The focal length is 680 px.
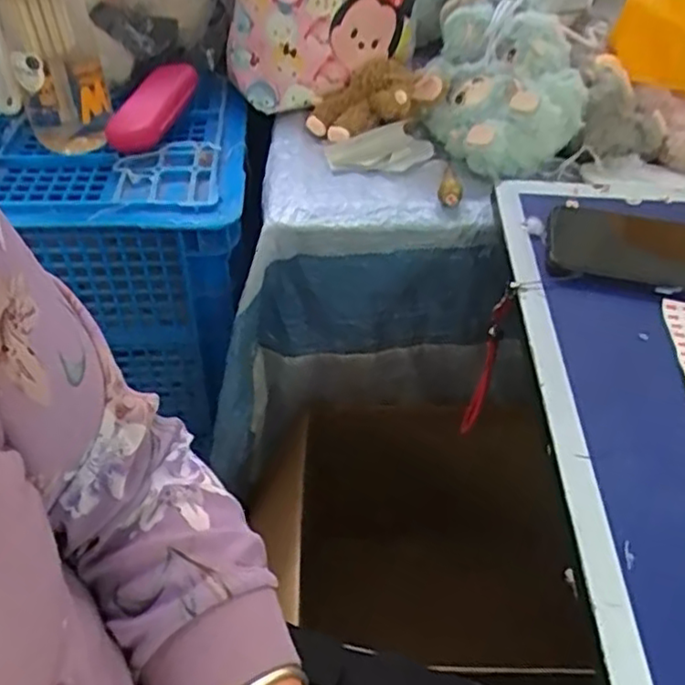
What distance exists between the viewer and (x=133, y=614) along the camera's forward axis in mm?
337

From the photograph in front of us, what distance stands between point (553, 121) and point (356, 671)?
0.478m

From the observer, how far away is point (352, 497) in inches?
35.80

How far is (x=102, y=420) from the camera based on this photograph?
32.8 cm

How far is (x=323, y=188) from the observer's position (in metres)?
0.609

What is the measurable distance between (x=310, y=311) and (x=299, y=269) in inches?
1.96

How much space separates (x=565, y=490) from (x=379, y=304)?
297 mm

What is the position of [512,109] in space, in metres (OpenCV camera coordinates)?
(0.154, -0.211, 0.616)

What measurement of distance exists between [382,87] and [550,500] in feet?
1.555

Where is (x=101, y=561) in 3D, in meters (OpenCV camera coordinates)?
(-0.123, 0.112, 0.348)

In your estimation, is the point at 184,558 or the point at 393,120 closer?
the point at 184,558

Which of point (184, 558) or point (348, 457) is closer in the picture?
point (184, 558)

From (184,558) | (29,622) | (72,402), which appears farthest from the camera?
(184,558)

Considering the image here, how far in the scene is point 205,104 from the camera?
0.711 metres

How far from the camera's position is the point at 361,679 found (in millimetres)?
415

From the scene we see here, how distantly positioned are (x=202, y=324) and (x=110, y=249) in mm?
111

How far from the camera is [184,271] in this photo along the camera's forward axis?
2.024 feet

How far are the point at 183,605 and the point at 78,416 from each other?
4.06 inches

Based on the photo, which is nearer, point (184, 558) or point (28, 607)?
point (28, 607)

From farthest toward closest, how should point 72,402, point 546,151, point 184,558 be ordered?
point 546,151 → point 184,558 → point 72,402

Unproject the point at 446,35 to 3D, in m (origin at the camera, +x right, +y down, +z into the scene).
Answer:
(0.112, -0.334, 0.739)

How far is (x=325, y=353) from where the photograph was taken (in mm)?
681

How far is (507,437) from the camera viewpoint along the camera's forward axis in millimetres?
753
